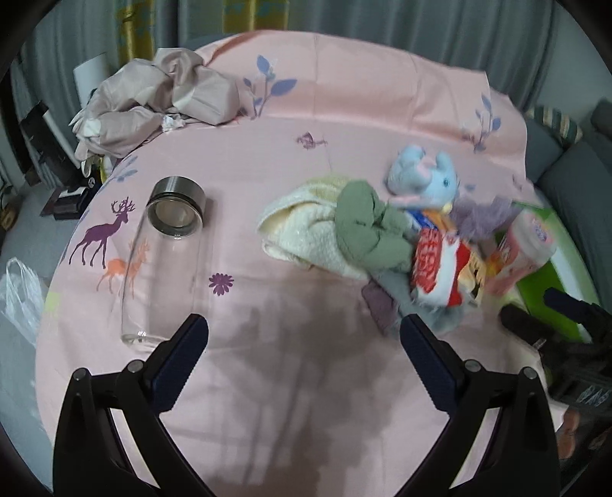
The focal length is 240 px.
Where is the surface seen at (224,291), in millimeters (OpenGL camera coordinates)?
(-76, -38, -206)

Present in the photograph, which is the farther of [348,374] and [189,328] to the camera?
[348,374]

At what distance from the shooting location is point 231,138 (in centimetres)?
36.2

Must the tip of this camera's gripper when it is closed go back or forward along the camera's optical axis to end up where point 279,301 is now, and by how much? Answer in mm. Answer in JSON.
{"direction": "forward", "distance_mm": 75}

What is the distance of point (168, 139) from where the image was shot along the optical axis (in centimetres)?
35.2

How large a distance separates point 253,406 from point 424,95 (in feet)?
2.18

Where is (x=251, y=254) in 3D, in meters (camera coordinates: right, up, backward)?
(-0.056, -0.004, -0.232)

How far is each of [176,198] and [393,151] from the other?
0.38 m

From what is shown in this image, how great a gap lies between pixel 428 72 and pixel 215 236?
61.6 cm

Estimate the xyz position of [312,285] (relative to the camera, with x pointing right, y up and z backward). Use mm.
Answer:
(6, -33, -218)

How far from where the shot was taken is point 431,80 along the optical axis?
0.41 meters

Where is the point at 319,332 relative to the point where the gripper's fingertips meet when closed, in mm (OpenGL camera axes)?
(12, -35, -61)

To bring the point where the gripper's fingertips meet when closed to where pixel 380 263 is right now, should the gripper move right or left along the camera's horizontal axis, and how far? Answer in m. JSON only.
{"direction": "right", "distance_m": 0.061}

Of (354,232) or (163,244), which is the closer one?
(354,232)

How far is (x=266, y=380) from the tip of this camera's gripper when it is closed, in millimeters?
82

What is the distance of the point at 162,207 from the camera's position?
0.21 m

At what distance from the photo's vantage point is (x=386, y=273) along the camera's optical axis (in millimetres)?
199

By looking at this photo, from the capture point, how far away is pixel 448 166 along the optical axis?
25.4 centimetres

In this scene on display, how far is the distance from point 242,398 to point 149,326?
10.7 cm

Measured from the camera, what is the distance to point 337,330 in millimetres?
194

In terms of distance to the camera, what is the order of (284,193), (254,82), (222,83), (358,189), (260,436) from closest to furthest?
(260,436), (358,189), (284,193), (222,83), (254,82)

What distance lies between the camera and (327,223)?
0.20 meters

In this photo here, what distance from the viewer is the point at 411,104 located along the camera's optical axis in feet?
1.47

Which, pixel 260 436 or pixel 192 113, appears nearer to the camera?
pixel 260 436

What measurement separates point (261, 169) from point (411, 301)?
0.26 m

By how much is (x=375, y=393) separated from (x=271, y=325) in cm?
10.6

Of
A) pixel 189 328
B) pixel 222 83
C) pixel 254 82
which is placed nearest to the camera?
pixel 189 328
